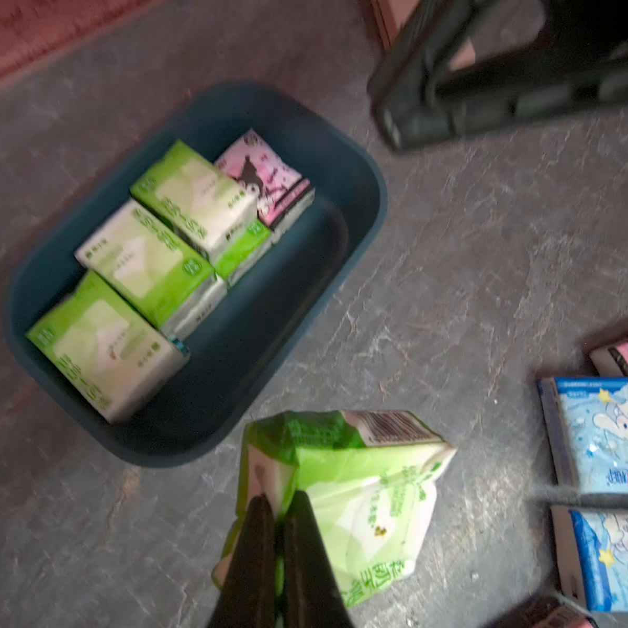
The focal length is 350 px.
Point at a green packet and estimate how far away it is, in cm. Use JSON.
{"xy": [116, 358], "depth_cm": 20.7}
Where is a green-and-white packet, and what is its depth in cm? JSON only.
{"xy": [182, 188], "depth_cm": 24.3}
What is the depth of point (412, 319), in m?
0.29
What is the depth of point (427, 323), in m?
0.29
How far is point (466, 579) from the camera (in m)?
0.24
